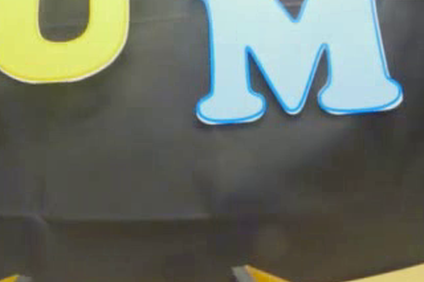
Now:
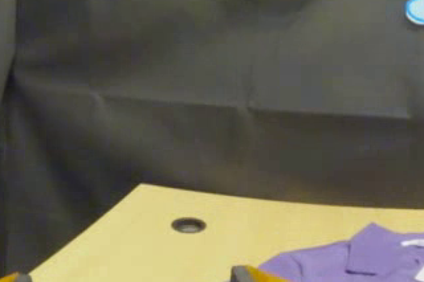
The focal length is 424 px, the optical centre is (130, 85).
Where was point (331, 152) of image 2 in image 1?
[131, 257]
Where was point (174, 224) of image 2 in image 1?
out of view
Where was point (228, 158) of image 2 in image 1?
[29, 266]
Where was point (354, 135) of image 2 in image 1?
[152, 239]
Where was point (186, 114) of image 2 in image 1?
out of view
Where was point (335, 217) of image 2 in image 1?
out of view
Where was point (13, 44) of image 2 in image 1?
out of view
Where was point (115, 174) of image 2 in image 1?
out of view
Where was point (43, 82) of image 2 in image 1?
out of view
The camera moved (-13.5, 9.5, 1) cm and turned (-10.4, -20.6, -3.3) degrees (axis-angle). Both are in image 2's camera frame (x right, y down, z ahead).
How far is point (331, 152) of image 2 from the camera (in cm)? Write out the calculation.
Same point in image 1: (131, 257)
Lens distortion: too large to triangulate
Estimated depth: about 77.3 cm
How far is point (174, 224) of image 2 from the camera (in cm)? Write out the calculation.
Same point in image 1: out of view, so can't triangulate
Estimated depth: about 67.8 cm
